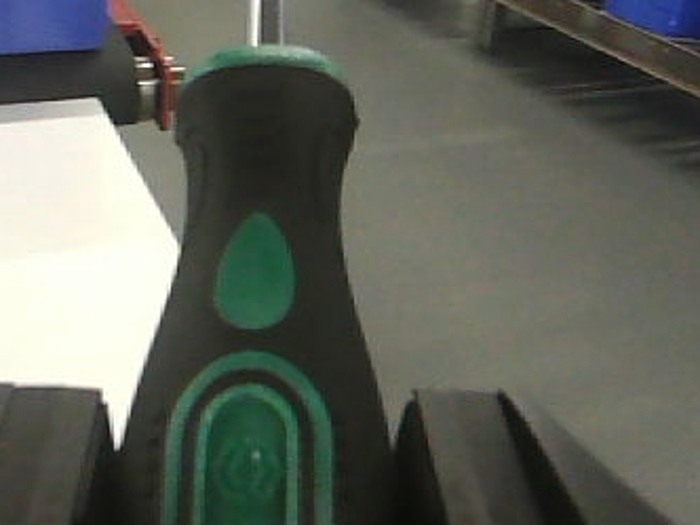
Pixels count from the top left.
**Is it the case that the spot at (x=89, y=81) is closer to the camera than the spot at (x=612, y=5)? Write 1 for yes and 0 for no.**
1

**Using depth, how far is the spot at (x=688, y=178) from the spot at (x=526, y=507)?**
316 centimeters

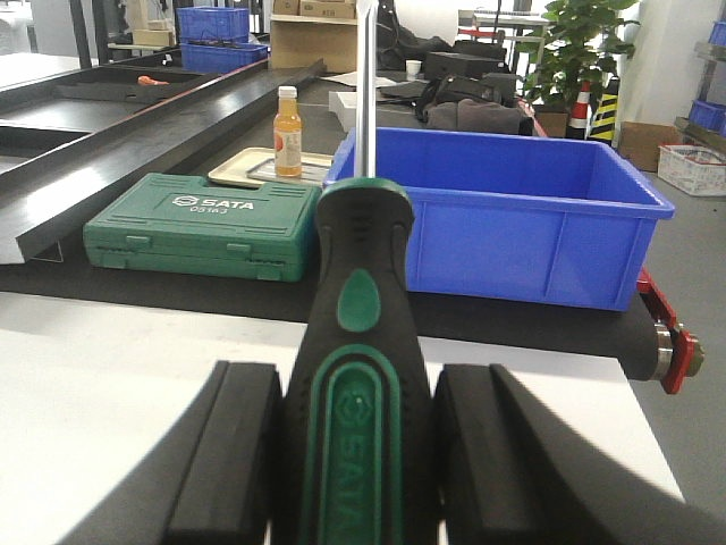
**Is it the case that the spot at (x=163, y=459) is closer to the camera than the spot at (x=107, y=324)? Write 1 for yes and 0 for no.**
1

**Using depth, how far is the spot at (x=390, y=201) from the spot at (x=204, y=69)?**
335 centimeters

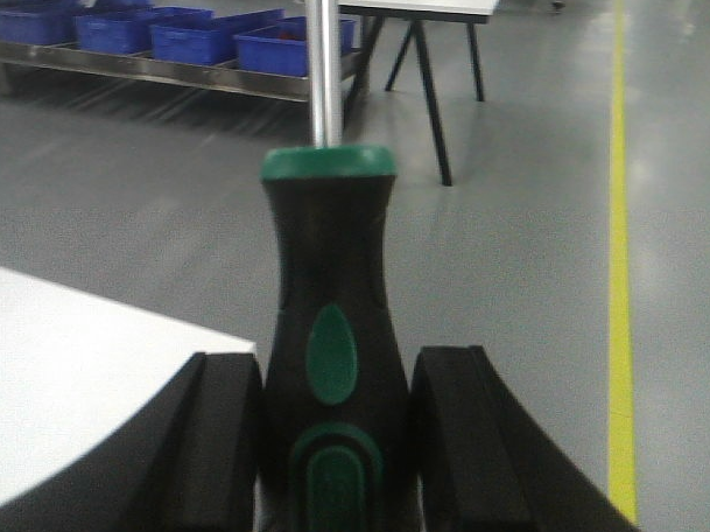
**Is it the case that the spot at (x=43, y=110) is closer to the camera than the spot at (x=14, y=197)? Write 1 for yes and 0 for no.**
0

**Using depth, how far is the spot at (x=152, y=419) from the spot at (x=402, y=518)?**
5 centimeters

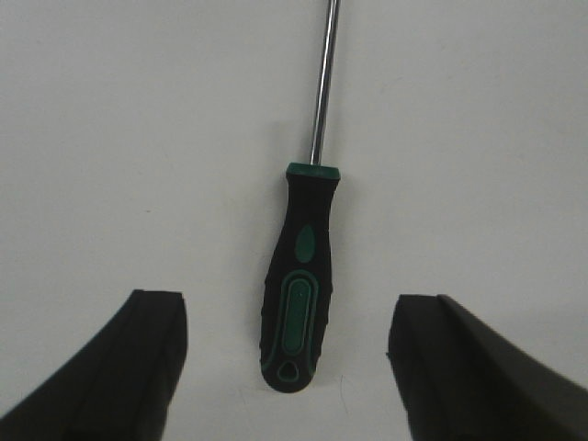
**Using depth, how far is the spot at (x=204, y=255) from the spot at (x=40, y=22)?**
14 centimeters

